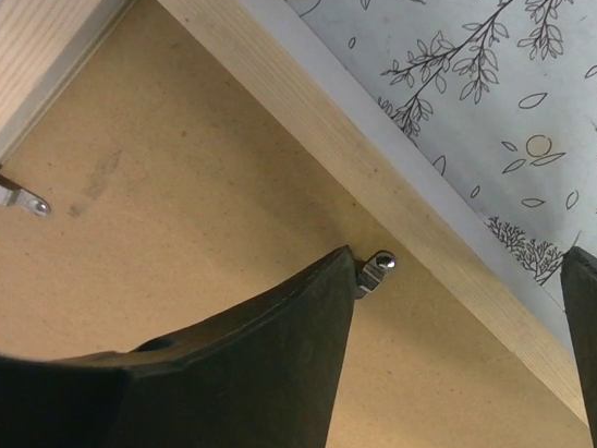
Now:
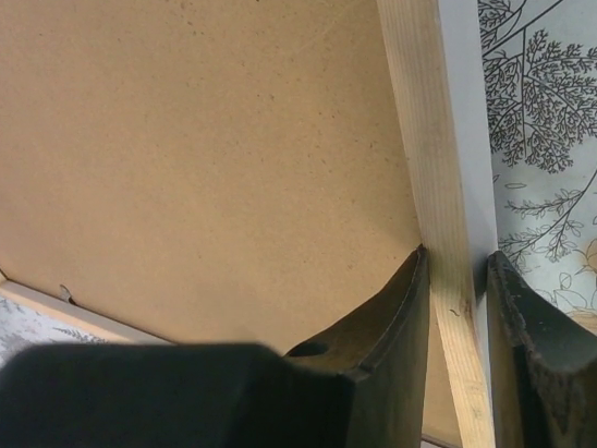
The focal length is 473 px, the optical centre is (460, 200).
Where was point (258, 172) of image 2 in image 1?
out of view
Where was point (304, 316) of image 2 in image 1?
out of view
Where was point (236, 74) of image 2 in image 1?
out of view
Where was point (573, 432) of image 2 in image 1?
on the gripper
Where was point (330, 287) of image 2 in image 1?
out of view
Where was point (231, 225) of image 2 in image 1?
out of view
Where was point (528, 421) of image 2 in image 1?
on the gripper
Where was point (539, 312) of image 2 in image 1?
on the gripper
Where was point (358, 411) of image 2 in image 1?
on the gripper
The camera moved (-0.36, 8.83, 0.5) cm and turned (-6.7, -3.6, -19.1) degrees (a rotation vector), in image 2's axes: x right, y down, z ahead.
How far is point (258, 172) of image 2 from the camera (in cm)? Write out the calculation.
Same point in image 1: out of view, so can't triangulate
Depth by eye ~ 16.7 cm
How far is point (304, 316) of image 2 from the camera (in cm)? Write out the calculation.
Same point in image 1: out of view, so can't triangulate
Depth by eye ~ 20.5 cm
